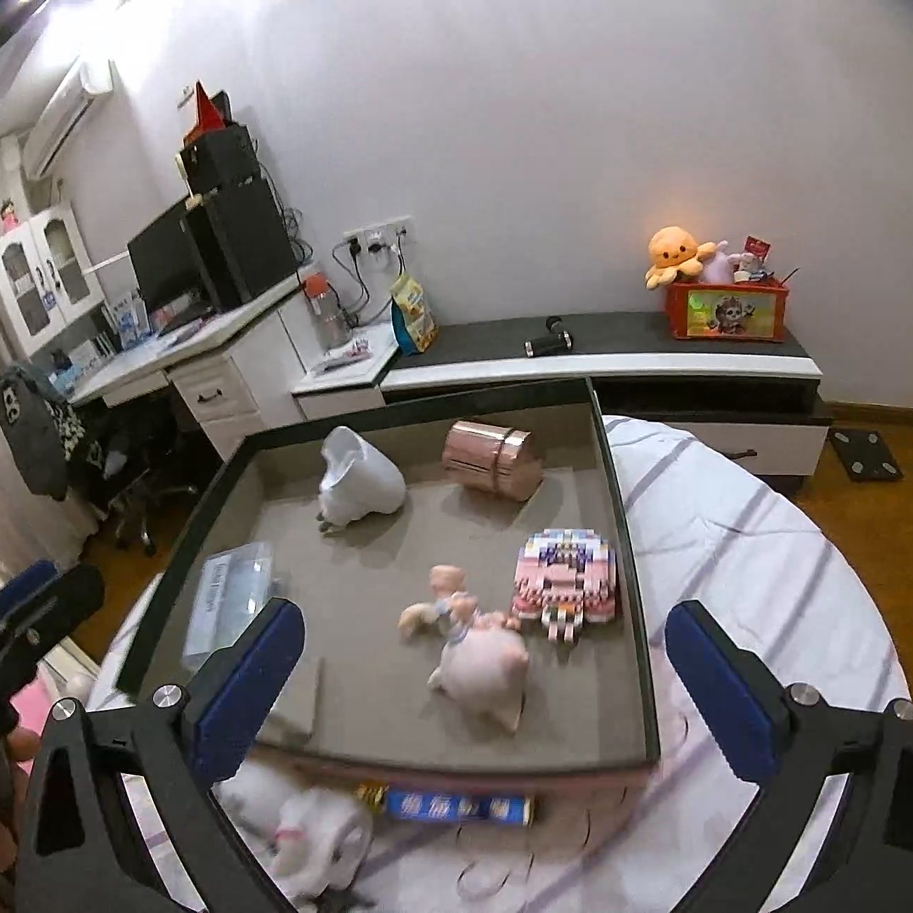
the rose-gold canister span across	41 millimetres
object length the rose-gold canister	63 millimetres
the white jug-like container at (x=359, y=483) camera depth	265 millimetres
